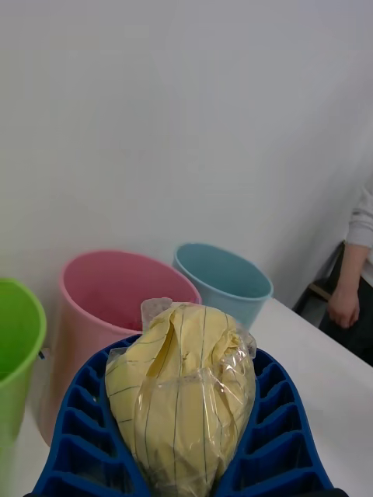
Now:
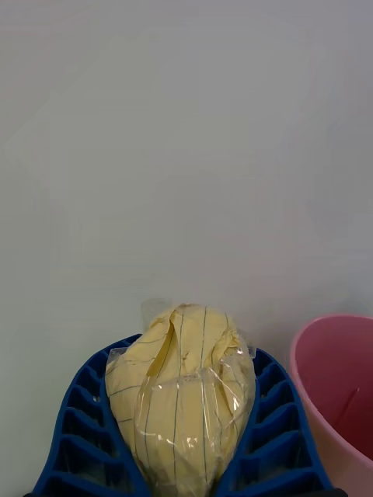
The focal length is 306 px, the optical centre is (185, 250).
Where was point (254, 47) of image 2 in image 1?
[48, 27]
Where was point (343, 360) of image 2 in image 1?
[123, 296]
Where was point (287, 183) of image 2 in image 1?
[83, 146]
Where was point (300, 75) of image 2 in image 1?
[89, 63]
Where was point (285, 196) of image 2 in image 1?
[82, 156]
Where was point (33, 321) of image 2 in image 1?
out of view
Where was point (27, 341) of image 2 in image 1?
out of view
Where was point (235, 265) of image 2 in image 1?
[36, 207]
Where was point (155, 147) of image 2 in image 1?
out of view
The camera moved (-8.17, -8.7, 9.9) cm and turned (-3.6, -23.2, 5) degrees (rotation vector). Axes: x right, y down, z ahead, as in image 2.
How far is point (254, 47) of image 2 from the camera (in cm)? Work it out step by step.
Same point in image 1: (48, 27)
Lens distortion: small
Without the rotation = (48, 27) rotated by (3.6, 23.2, -5) degrees = (159, 28)
Parallax in x = 159 − 254 = -95 px
Pixels from centre = 159 − 185 = -26 px
Depth = (focal length × move right − pixels from centre × move ahead) ÷ parallax = (306 × (-8.17) − (-26) × 9.9) ÷ (-95) = (-2500.02 − (-257.4)) ÷ (-95) = -2242.62 ÷ (-95) = 23.6 cm
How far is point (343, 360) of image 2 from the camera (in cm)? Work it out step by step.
Same point in image 1: (123, 296)
Lens distortion: small
Without the rotation = (123, 296) rotated by (3.6, 23.2, -5) degrees = (252, 276)
Parallax in x = 252 − 343 = -91 px
Pixels from centre = 252 − 185 = 67 px
Depth = (focal length × move right − pixels from centre × move ahead) ÷ parallax = (306 × (-8.17) − 67 × 9.9) ÷ (-91) = (-2500.02 − 663.3) ÷ (-91) = -3163.32 ÷ (-91) = 34.8 cm
